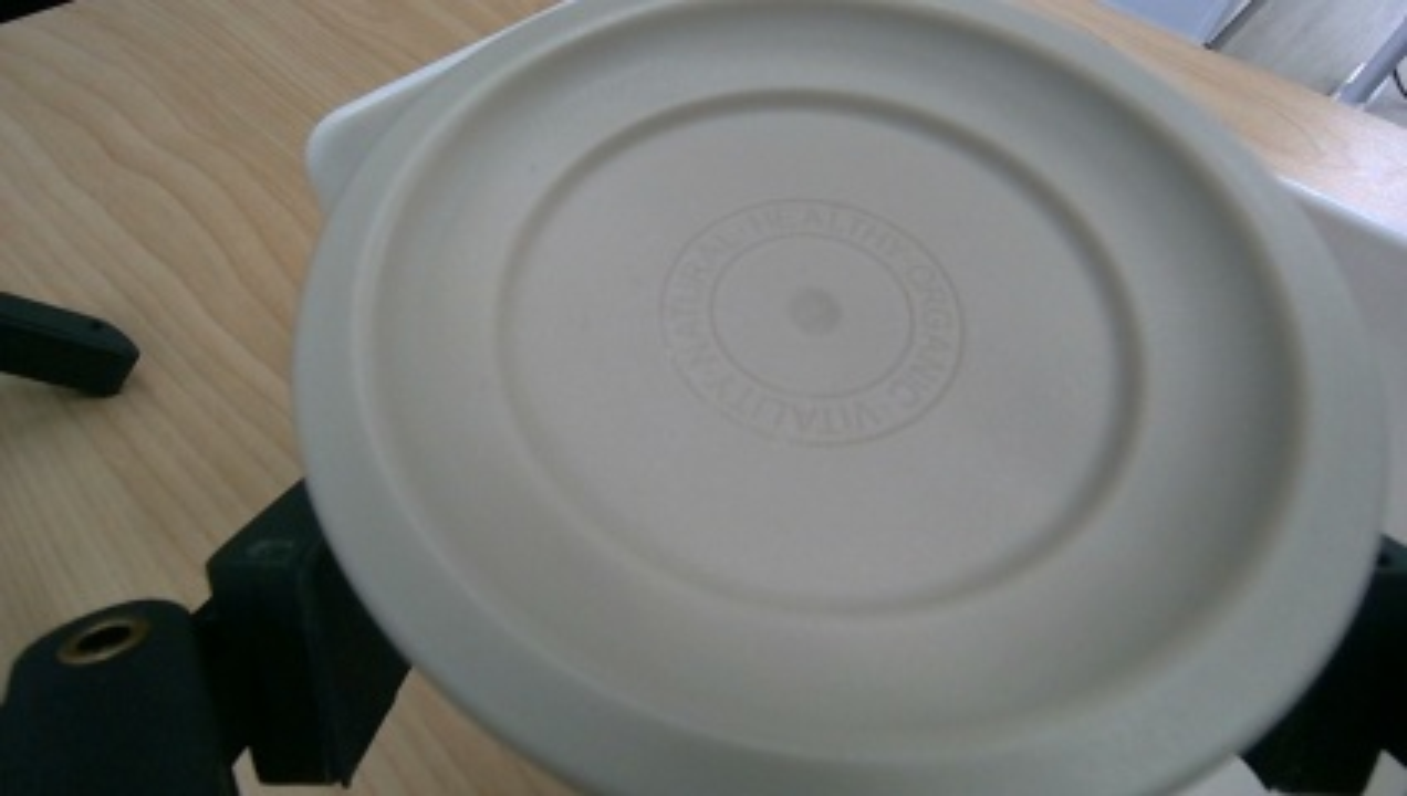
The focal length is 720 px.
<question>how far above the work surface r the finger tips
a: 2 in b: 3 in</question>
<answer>b</answer>
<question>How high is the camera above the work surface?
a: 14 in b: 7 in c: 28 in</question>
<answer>b</answer>
